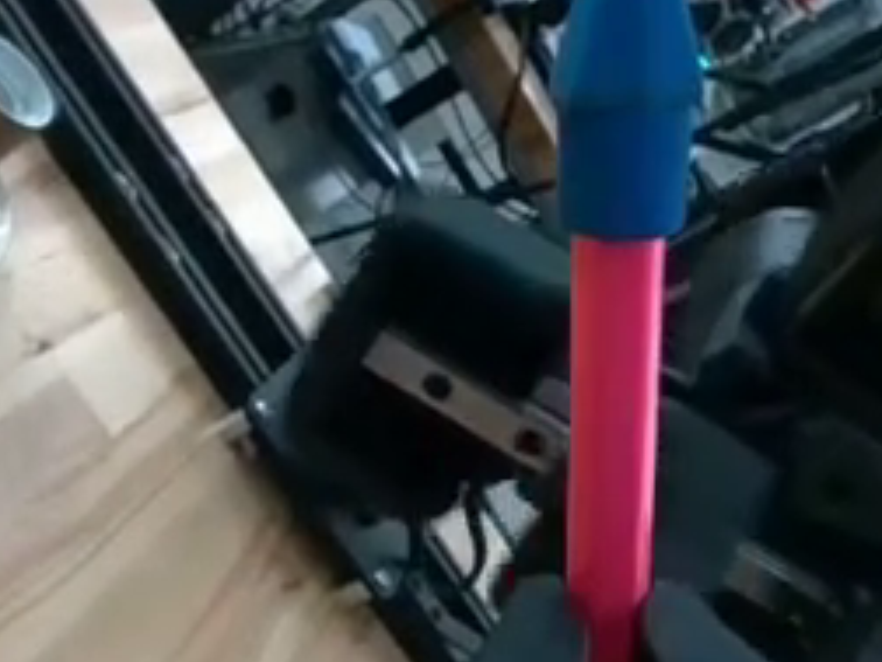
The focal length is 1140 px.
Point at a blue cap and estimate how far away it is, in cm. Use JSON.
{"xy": [628, 68], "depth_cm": 8.3}
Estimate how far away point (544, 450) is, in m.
0.212
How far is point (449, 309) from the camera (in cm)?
20.7
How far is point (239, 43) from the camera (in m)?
2.290
